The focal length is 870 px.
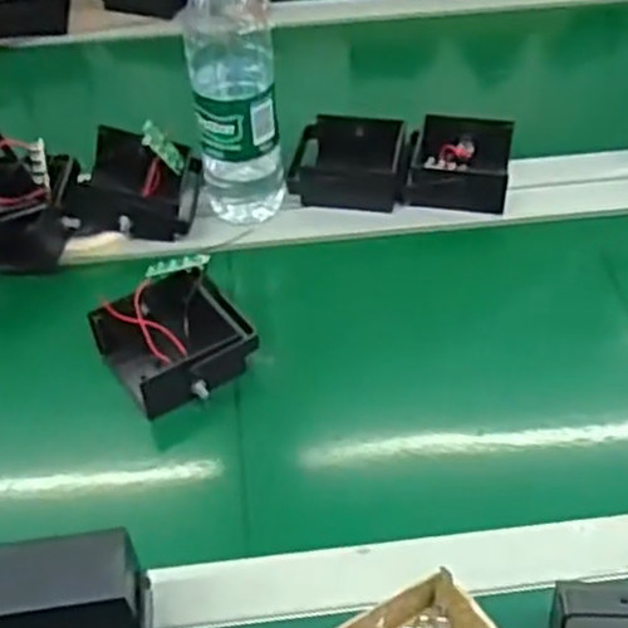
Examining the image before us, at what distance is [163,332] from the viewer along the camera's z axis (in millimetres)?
636

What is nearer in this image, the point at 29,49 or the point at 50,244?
the point at 50,244

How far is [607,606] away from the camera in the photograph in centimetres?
41.2

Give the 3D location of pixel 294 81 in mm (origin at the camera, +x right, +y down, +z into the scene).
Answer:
(-23, -275, 1064)

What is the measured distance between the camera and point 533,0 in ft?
3.464

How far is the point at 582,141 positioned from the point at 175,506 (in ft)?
2.267

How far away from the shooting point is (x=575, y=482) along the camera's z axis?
0.680 meters

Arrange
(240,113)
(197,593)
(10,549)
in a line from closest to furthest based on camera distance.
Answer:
1. (10,549)
2. (197,593)
3. (240,113)

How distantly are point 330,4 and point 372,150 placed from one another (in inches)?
13.59

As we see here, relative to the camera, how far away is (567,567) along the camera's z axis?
0.509 m

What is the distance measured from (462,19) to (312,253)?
0.417 meters

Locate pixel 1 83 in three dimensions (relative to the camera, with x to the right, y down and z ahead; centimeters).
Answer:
(-35.3, -25.9, 102.0)

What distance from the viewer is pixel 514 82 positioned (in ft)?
3.632

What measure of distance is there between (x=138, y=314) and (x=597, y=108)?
2.397 feet

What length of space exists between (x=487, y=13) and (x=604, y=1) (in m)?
0.135

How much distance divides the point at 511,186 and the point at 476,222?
5.2 cm

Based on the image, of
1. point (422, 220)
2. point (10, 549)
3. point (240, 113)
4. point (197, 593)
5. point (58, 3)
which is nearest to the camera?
point (10, 549)

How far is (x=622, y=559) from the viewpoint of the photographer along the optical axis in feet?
1.665

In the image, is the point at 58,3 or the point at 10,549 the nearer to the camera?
the point at 10,549

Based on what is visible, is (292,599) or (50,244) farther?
(50,244)

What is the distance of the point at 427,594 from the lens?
0.474 m

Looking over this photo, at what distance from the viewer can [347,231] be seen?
724mm

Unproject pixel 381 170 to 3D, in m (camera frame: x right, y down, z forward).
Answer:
(0.056, -0.119, 0.739)
